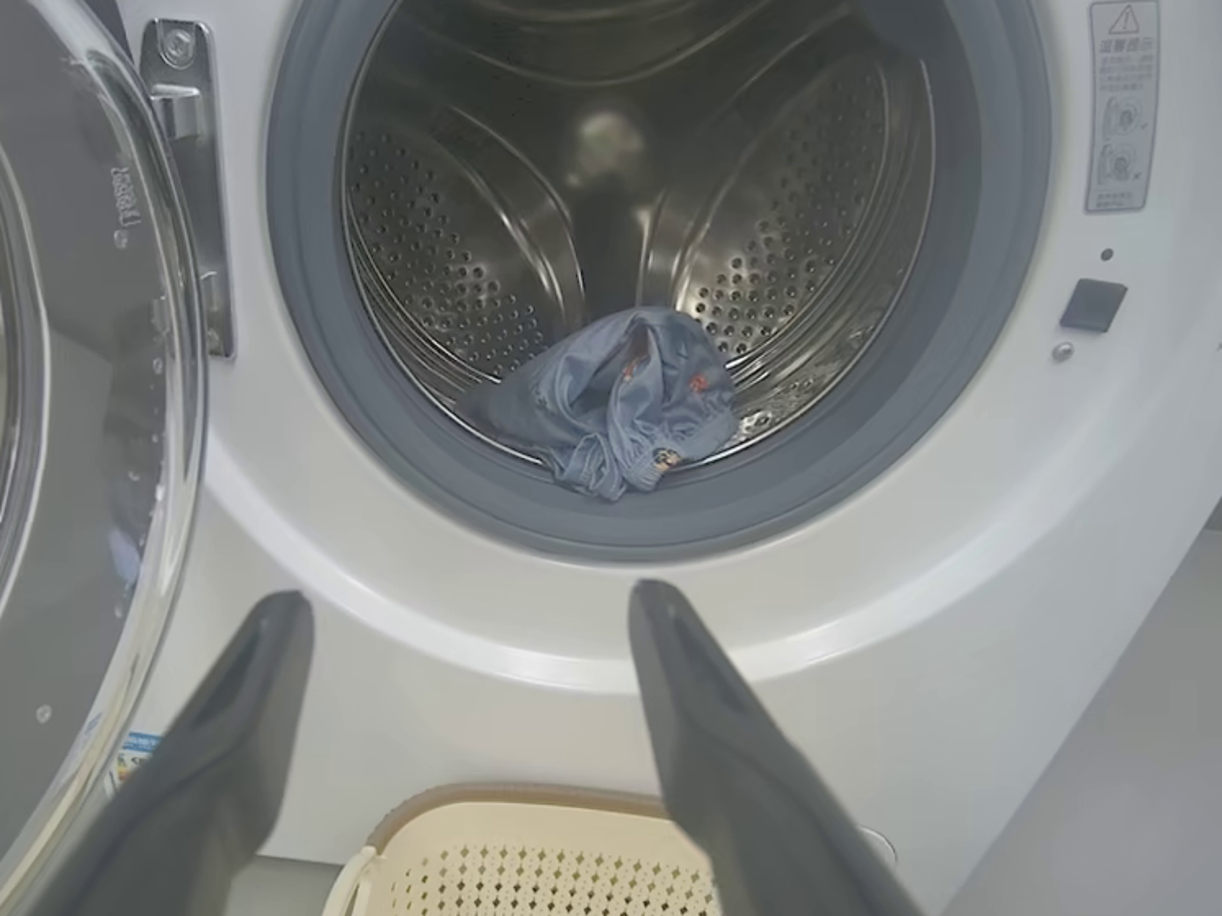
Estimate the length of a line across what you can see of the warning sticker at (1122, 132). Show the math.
Physical size ≈ 7.9 cm
Edge pixels: (1121, 210), (1125, 1)
Apparent size = √((1125 - 1121)² + (210 - 1)²) = 209 px
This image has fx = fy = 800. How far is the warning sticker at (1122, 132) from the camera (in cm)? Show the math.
Depth = focal length · physical size / apparent size = 800 · 7.9 / 209 = 30.2 cm
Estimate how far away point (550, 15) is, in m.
0.58
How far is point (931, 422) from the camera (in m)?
0.38
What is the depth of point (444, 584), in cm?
44.7
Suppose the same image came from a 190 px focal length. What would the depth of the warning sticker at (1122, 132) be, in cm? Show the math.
Depth = focal length · physical size / apparent size = 190 · 7.9 / 209 = 7.2 cm
